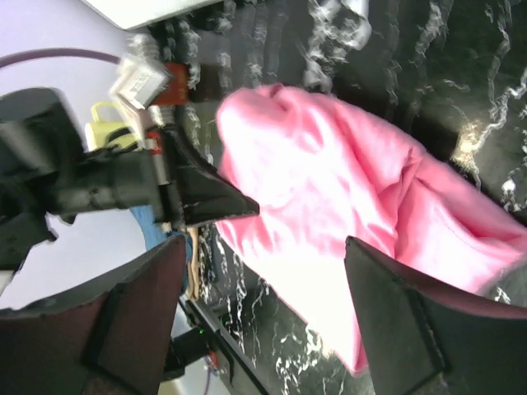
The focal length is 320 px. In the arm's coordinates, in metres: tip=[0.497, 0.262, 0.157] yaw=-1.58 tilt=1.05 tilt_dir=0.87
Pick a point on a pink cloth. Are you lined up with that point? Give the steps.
Pink cloth: pixel (330, 172)
Going straight down, the gripper lands at: (390, 203)
Error right in the image ≈ -0.041 m
Error up in the image ≈ 0.016 m
Image right, in the arm's axes = (cos(yaw), sin(yaw)) = (cos(-1.58), sin(-1.58)) = (-0.009, -1.000)
Image up, in the arm's axes = (-sin(yaw), cos(yaw)) = (1.000, -0.009)
Move = error right × image right + error up × image up = -0.041 × (-0.009, -1.000) + 0.016 × (1.000, -0.009) = (0.016, 0.041) m
Target = tip + move = (0.497, 0.262) + (0.016, 0.041) = (0.513, 0.303) m
Distance to move = √(0.016² + 0.041²) = 0.044 m
Lined up (within 0.02 m)? 0.044 ≥ 0.02, so no
